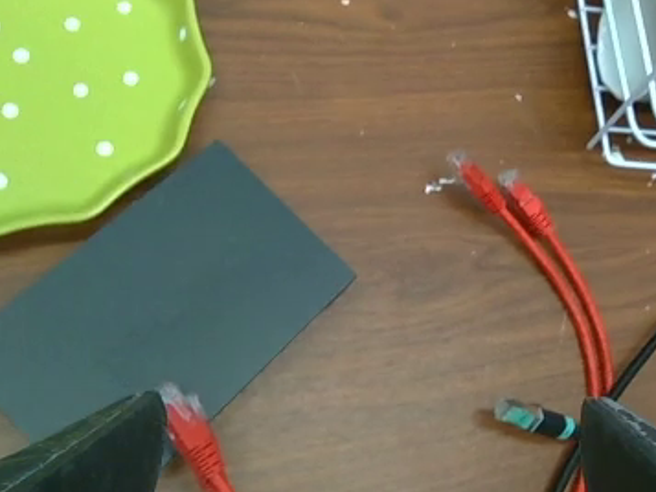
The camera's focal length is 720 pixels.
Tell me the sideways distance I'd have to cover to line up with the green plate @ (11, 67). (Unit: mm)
Roughly 188 mm to the left for the green plate @ (11, 67).
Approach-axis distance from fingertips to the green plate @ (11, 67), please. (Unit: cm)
24.0 cm more.
